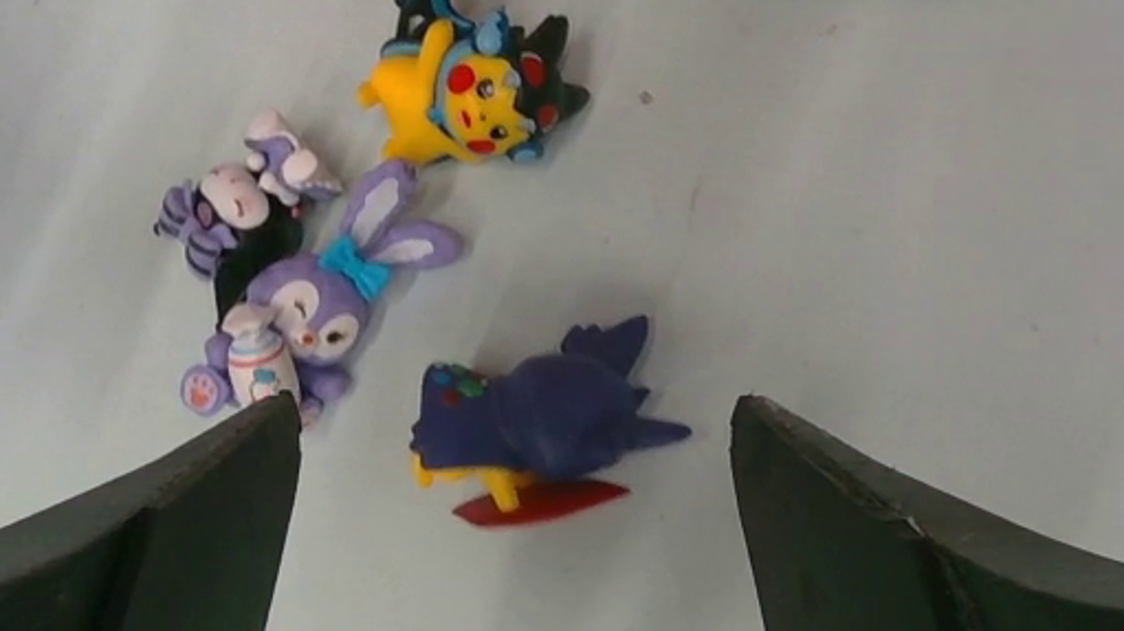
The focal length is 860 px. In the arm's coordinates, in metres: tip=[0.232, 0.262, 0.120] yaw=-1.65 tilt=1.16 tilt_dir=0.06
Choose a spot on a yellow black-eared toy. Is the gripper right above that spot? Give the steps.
Yellow black-eared toy: at (469, 93)
Where the gripper would land: (607, 454)
Offset right in the image ≈ -0.032 m
Offset up in the image ≈ 0.099 m
Image right, in the arm's axes = (cos(yaw), sin(yaw)) = (cos(-1.65), sin(-1.65)) = (-0.079, -0.997)
Image up, in the arm's axes = (-sin(yaw), cos(yaw)) = (0.997, -0.079)
Move = offset right · image right + offset up · image up = -0.032 · (-0.079, -0.997) + 0.099 · (0.997, -0.079) = (0.101, 0.024) m
Goal = tip + move = (0.232, 0.262) + (0.101, 0.024) = (0.333, 0.286) m
Length of the move = √(0.101² + 0.024²) = 0.104 m
Lined up (within 0.02 m)? 0.104 ≥ 0.02, so no
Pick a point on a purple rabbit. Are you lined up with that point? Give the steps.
Purple rabbit: at (313, 297)
Where the gripper would land: (607, 454)
Offset right in the image ≈ -0.085 m
Offset up in the image ≈ 0.047 m
Image right, in the arm's axes = (cos(yaw), sin(yaw)) = (cos(-1.65), sin(-1.65)) = (-0.079, -0.997)
Image up, in the arm's axes = (-sin(yaw), cos(yaw)) = (0.997, -0.079)
Move = offset right · image right + offset up · image up = -0.085 · (-0.079, -0.997) + 0.047 · (0.997, -0.079) = (0.054, 0.081) m
Goal = tip + move = (0.232, 0.262) + (0.054, 0.081) = (0.286, 0.343) m
Length of the move = √(0.054² + 0.081²) = 0.097 m
Lined up (within 0.02 m)? 0.097 ≥ 0.02, so no
